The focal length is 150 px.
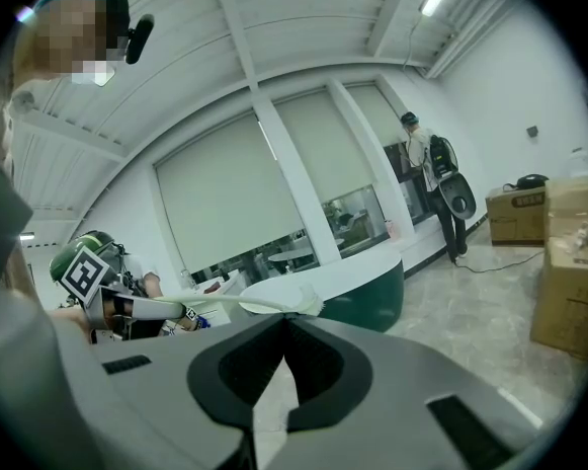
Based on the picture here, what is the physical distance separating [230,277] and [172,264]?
784 mm

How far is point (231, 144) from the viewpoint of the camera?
1574mm

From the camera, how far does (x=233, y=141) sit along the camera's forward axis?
157.3cm

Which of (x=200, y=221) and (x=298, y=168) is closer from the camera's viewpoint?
(x=298, y=168)

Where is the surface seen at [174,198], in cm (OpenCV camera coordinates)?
(-149.7, -47.8, 159.2)

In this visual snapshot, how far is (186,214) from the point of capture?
1.60 m

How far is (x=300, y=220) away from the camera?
1604 millimetres

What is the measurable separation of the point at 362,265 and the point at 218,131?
2.24 m

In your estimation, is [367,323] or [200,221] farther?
[200,221]

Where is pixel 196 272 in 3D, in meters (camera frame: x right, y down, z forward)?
(-1.271, 0.498, 1.755)

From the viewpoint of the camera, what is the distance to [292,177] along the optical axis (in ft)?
4.78

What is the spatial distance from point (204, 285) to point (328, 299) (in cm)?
125.6

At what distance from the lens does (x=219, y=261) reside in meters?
1.62

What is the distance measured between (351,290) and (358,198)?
135.1 cm

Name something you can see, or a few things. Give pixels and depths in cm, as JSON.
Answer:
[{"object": "tub", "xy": [348, 280], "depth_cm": 137.0}, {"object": "brush", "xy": [308, 302], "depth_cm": 35.3}]

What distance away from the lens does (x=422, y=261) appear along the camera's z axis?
57.32 inches

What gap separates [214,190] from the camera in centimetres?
159.0

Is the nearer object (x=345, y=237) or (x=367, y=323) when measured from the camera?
(x=367, y=323)
